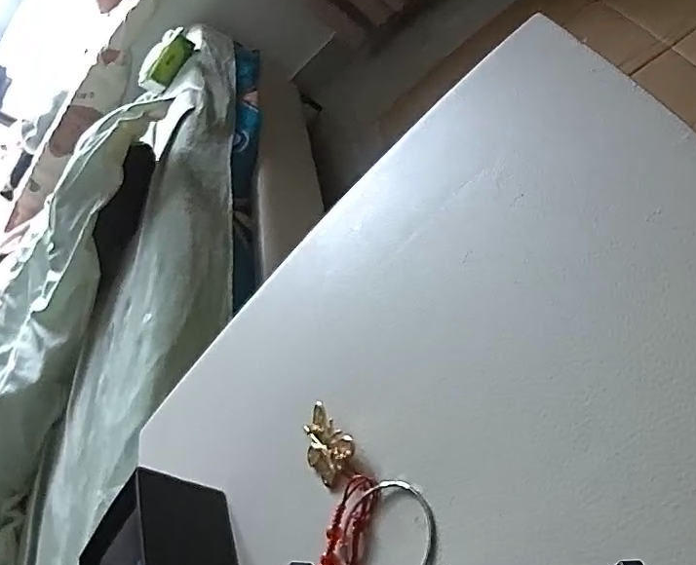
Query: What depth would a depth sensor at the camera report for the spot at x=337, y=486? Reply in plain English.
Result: 10.3 inches or so.
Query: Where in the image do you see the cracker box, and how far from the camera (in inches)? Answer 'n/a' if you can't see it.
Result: n/a
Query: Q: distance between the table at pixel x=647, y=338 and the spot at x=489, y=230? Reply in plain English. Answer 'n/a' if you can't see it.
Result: Best guess: 3.9 inches.
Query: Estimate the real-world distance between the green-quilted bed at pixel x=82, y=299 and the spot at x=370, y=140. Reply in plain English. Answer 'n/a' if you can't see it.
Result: Around 31.8 inches.
